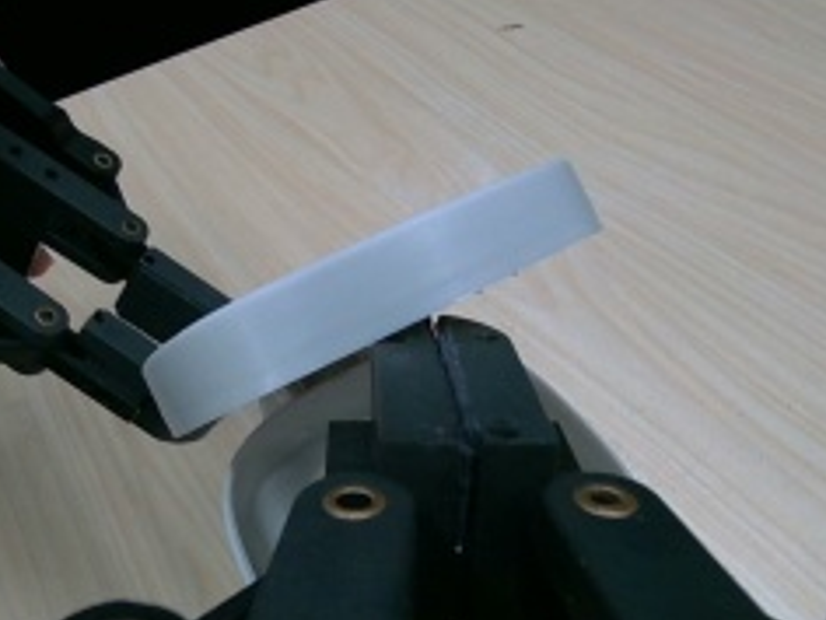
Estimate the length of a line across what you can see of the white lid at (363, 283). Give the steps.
True size: about 1.3 cm
Edges: (346, 248), (388, 333)
Apparent size = sqrt((388 - 346)^2 + (333 - 248)^2) = 95 px
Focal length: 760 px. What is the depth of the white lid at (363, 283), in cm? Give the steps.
Depth = focal length * true size / apparent size = 760 * 1.3 / 95 = 10.4 cm
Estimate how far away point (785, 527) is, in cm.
24.4
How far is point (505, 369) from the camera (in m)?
0.094
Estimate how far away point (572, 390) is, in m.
0.284
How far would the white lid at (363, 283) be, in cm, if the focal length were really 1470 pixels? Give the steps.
Depth = focal length * true size / apparent size = 1470 * 1.3 / 95 = 20.1 cm
